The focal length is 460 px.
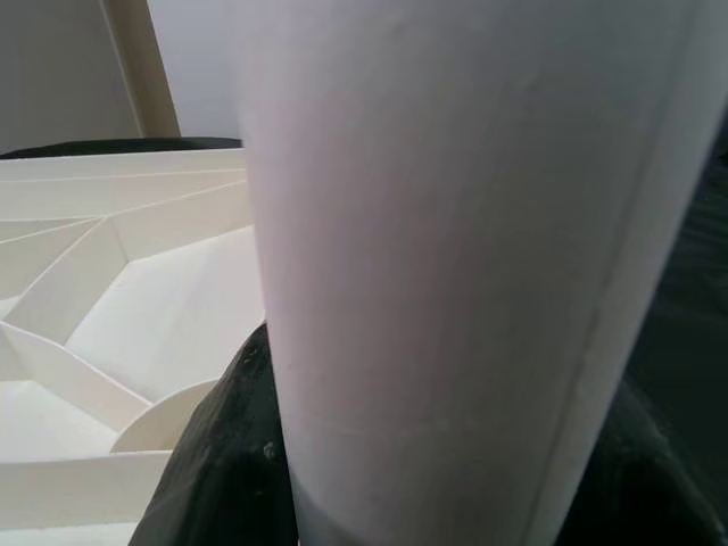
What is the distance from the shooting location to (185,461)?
5.9cm

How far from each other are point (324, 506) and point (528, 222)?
4.4 cm

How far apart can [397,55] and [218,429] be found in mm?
51

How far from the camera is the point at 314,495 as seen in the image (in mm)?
60

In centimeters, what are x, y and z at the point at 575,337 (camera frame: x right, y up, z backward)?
(2.7, -0.9, -5.7)

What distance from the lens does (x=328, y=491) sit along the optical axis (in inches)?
2.31

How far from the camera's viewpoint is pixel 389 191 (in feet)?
0.15

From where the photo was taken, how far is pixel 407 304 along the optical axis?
53mm

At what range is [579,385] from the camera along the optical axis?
6.2 centimetres

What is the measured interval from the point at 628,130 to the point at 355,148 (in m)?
0.03

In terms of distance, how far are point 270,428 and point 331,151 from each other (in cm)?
3.7

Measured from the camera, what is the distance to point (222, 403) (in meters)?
0.07

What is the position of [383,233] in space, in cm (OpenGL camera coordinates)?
(0.2, 0.3, -4.9)

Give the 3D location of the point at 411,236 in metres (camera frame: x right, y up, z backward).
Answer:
(0.005, 0.003, -0.049)

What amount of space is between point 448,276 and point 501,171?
0.01 meters

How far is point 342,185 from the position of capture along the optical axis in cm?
4.8

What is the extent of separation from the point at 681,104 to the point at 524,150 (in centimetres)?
1.8

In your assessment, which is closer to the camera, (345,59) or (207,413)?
(345,59)

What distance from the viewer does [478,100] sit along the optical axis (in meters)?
0.04

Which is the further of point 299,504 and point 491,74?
point 299,504
